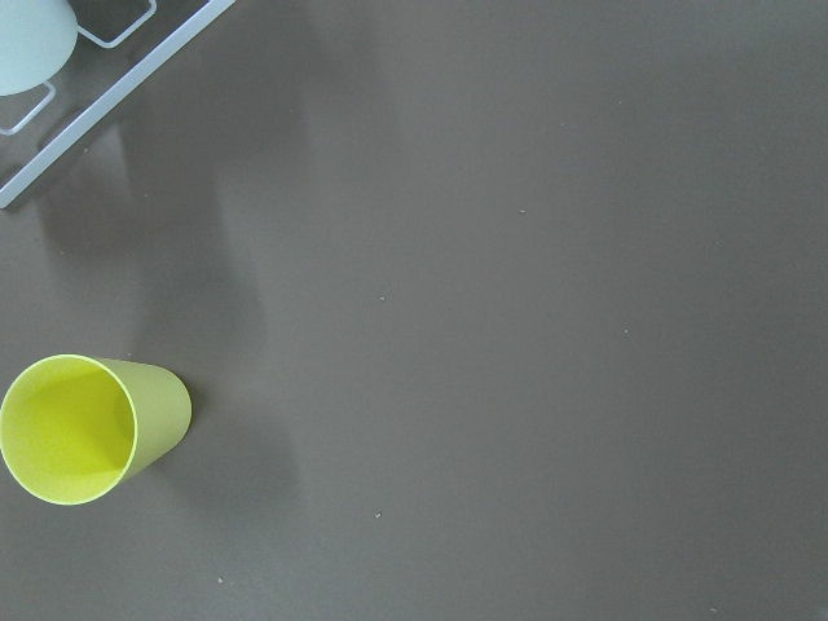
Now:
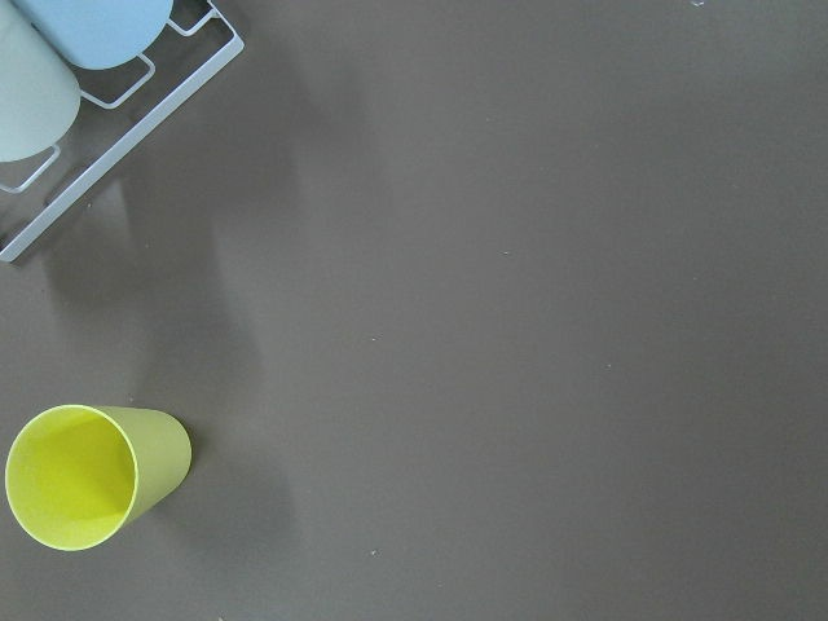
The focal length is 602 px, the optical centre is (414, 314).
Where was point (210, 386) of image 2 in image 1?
[211, 342]
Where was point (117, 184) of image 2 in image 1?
[115, 129]
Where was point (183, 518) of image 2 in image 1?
[182, 476]
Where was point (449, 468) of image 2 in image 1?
[456, 433]
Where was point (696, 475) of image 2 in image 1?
[709, 445]
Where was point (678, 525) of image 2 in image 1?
[688, 496]
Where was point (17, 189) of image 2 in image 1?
[10, 131]
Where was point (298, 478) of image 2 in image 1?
[301, 438]
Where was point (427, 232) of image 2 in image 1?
[440, 188]
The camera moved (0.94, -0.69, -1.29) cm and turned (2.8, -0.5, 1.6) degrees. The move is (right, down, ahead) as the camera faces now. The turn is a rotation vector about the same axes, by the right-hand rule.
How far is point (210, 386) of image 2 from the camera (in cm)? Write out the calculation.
In image 1: (211, 342)
Lens distortion: small
With the camera's turn undone = (211, 342) rotated by (-2.8, 0.5, -1.6) degrees = (217, 377)
Shift in y = 377 - 386 = -9 px, too small to triangulate
Depth by eye: about 38.9 cm
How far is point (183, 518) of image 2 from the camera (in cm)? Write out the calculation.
In image 1: (182, 476)
Lens distortion: small
With the camera's turn undone = (182, 476) rotated by (-2.8, 0.5, -1.6) degrees = (190, 514)
Shift in x = 190 - 183 = 7 px, too small to triangulate
Depth by eye: about 38.4 cm
